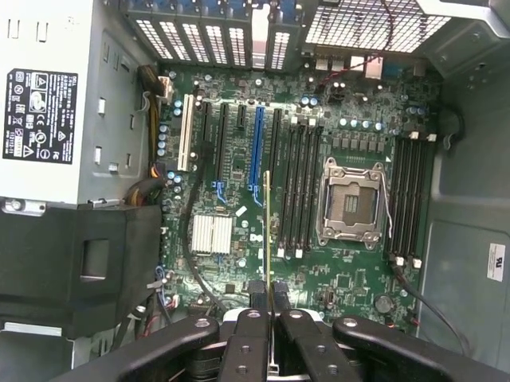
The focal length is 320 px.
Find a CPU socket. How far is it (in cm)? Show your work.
Pixel: (351, 195)
Edges: (348, 239), (354, 168)
Span in pixels = sqrt((354 - 348)^2 + (239 - 168)^2) = 71 px
Actual span: about 8.3 cm
Depth = focal length * actual span / span in pixels = 320 * 8.3 / 71 = 37.4 cm
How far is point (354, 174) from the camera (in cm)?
36.3
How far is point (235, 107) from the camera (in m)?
0.365
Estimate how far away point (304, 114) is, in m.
0.363
